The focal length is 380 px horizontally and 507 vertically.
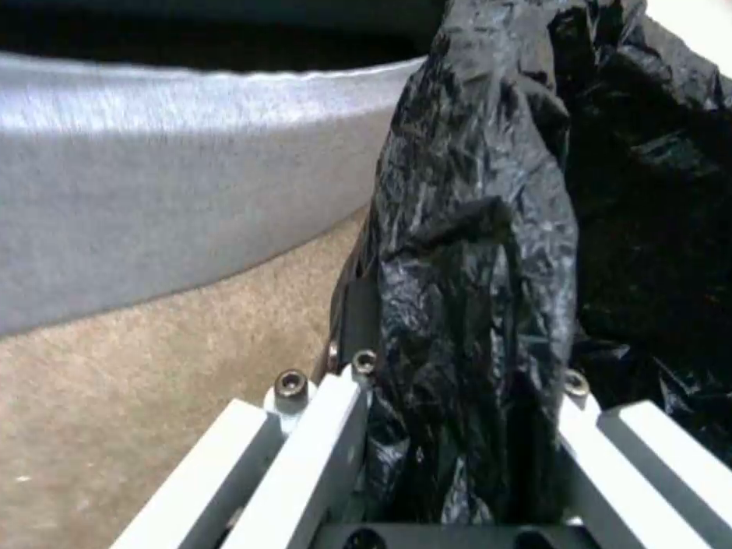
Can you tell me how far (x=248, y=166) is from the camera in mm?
350

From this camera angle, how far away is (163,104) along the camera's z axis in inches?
11.16

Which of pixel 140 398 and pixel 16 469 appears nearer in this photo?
pixel 16 469

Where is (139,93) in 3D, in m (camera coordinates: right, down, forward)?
(-0.166, -0.099, 0.275)

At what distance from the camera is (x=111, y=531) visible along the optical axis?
299mm

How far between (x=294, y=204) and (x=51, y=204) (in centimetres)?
22.3

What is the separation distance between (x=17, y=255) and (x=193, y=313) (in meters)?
0.158

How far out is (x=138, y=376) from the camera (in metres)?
0.360

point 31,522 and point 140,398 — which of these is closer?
point 31,522

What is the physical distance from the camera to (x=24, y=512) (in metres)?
0.282

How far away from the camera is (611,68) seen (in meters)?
0.156

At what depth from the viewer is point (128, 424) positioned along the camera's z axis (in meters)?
0.338

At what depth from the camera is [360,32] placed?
43.1 cm

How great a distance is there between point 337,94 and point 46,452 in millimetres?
352

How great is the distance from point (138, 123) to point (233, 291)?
196 millimetres

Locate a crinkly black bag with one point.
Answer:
(494,253)

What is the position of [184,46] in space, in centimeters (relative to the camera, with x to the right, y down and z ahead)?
(-14.9, -14.1, 30.9)

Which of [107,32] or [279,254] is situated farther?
[279,254]
